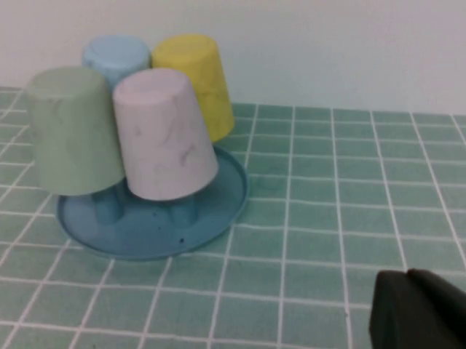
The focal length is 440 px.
Operator: the light green cup at (x=70, y=105) broader than 10 centimetres
Reply YES or NO.
Robot: NO.
Operator: Please tell me the depth of the round blue cup stand at (x=119, y=225) as seen from the camera.
Robot: 39.3 centimetres.
Operator: What length does the light green cup at (x=70, y=105) have?
Robot: 9.7 centimetres.
Operator: Checking: how far is the yellow cup at (x=191, y=54) from the round blue cup stand at (x=119, y=225)?
Robot: 16.2 centimetres.
